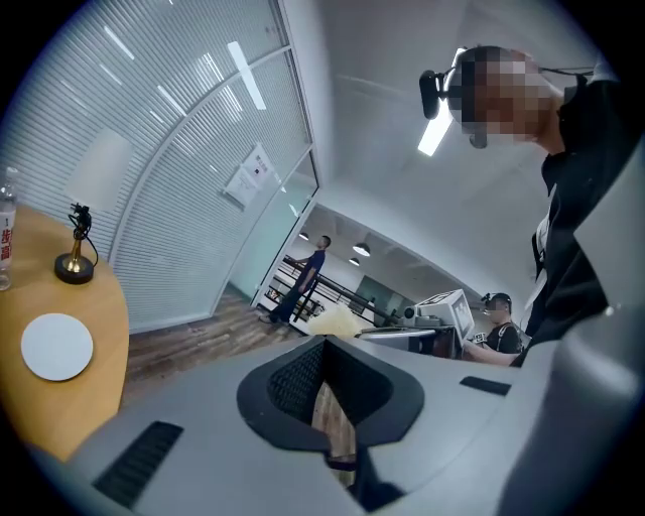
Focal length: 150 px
Please report the distance between the lens and the point at [283, 220]. Roughly is fine.

197 centimetres.

Let me know the depth of the point at [351, 179]. Roughly is fine.

255 centimetres.

For this image, determine the depth of the point at [458, 199]. Roughly is fine.

176 centimetres.

Identify the one closer to the camera: the point at [398, 263] or the point at [439, 187].

The point at [439, 187].

Compute the depth of the point at [384, 165] in camera coordinates. Roughly is fine.

205 centimetres.

From the point at [351, 179], how far is the point at [439, 187]? Roughly is fine.

148 centimetres.

